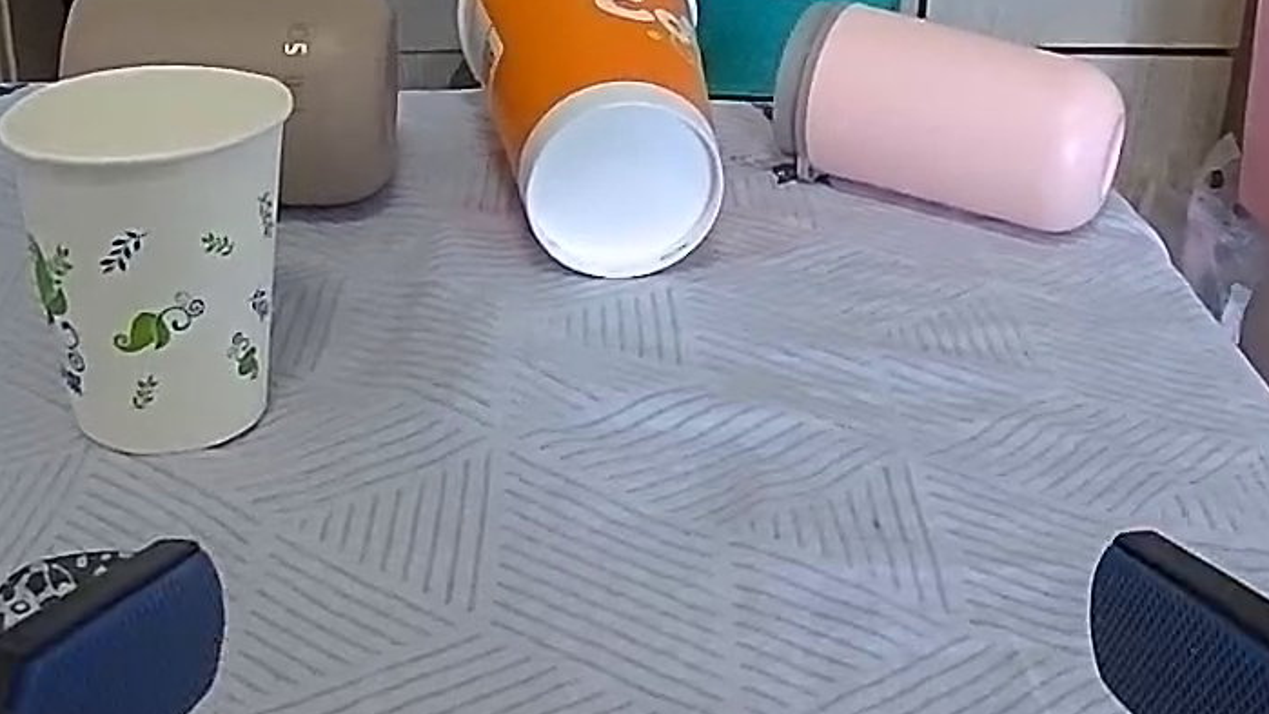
Holding the camera still, in which sideways direction must the pink cup located at (x=954, y=111) be moved to be centred in the image?
Answer: Left.
Given that the orange paper cup located at (x=601, y=106) won't move, must the pink cup located at (x=954, y=111) go left or right to reach it?
Answer: Left.
Please say whether the pink cup located at (x=954, y=111) is narrow enough for gripper fingers that open to 0.98 in. (yes/no)
Answer: No.
